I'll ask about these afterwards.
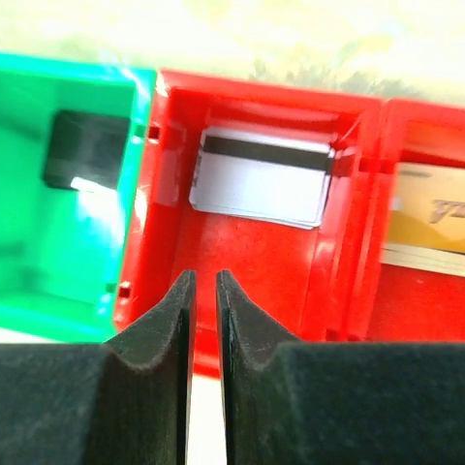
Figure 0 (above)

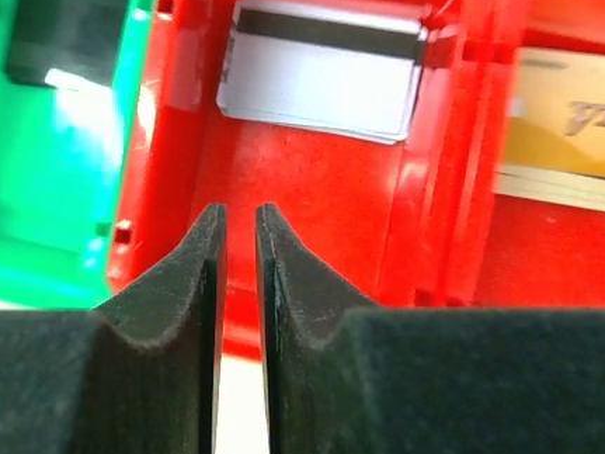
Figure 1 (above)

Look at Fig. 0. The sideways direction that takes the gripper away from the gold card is left.
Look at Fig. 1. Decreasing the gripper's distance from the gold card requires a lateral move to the right.
